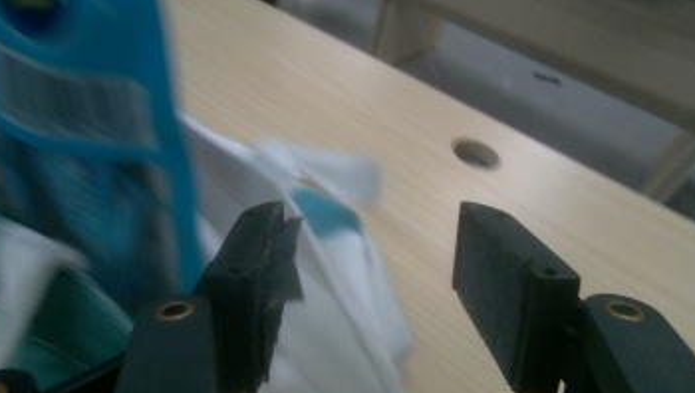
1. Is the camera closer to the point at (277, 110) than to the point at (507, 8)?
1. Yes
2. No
1
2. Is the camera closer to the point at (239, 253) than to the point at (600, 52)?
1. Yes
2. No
1
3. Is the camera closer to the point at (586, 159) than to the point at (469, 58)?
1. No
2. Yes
2
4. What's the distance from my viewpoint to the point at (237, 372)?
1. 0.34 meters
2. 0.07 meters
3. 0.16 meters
2
